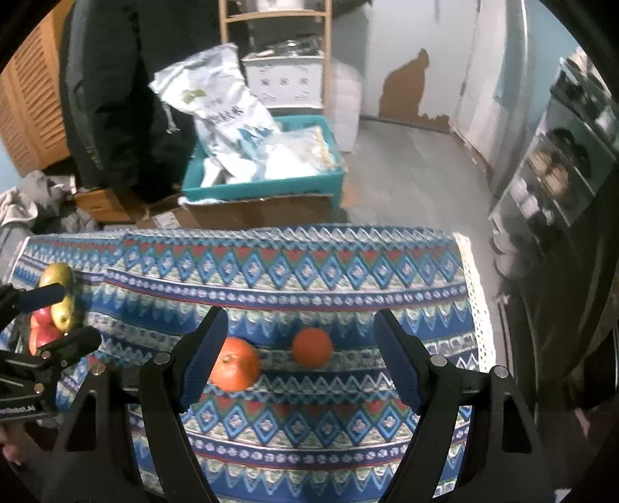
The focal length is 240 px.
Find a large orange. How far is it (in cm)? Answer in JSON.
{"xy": [236, 364], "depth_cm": 22.4}
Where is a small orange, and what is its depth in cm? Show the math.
Location: (312, 347)
Edges: (291, 348), (334, 348)
Size in the image = 334 - 291 = 43 px
Actual size ~ 4.7 cm
Distance from the camera = focal length * actual size / size in the image = 240 * 4.7 / 43 = 26.2 cm
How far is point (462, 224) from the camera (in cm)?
86.5
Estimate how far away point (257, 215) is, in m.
0.544
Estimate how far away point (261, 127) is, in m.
0.552
